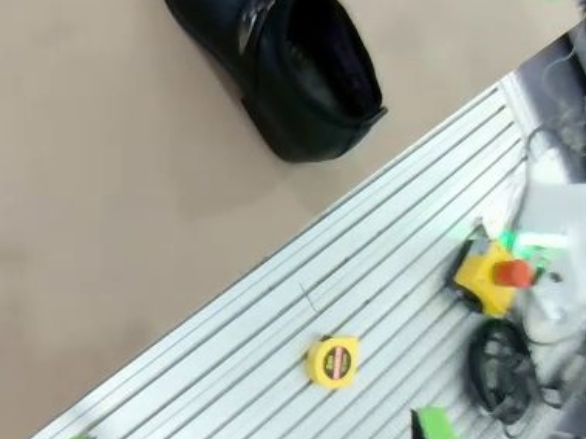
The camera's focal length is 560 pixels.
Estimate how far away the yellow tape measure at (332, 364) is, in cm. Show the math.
Physical size ≈ 6.0 cm
Opposite edges: (332, 336), (332, 388)
Size in the image = 388 - 336 = 52 px
Distance = focal length * physical size / size in the image = 560 * 6.0 / 52 = 64.6 cm
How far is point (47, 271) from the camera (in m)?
0.376
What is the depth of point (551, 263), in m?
0.750
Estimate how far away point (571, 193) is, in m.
0.719
